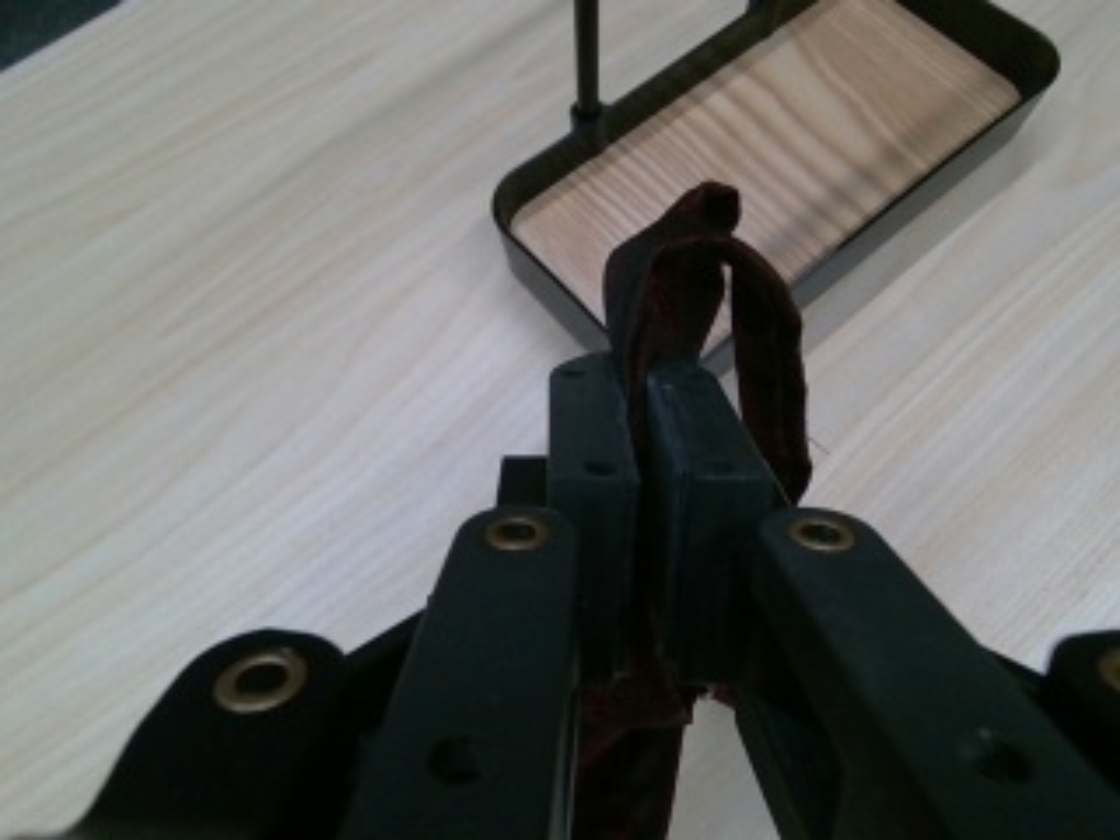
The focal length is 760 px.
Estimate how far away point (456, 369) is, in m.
0.27
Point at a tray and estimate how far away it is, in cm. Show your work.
Location: (845, 99)
Edges: (512, 258), (1049, 46)
Apparent size = √((1049 − 512)² + (258 − 46)²) = 577 px
True size ≈ 21.2 cm
Depth = focal length × true size / apparent size = 760 × 21.2 / 577 = 27.9 cm
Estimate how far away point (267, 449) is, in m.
0.27
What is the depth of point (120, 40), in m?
0.35
